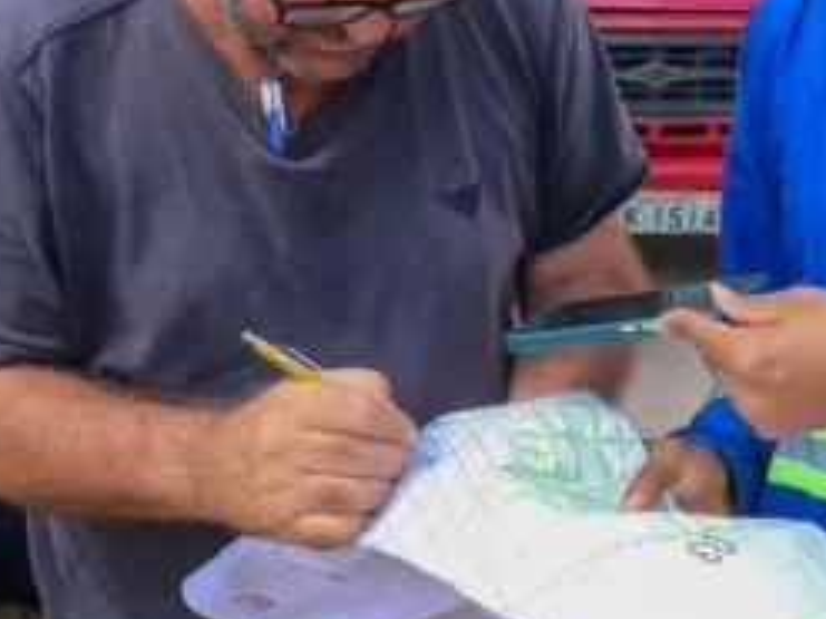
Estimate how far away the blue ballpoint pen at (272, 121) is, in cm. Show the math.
Edge pixels: (268, 76), (280, 157)
Real size across the line of sight: about 7.6 cm
Size in the image = sqrt((280 - 268)^2 + (157 - 76)^2) = 82 px
Focal length: about 1570 px
Distance from the camera = focal length * real size / size in the image = 1570 * 7.6 / 82 = 145.5 cm
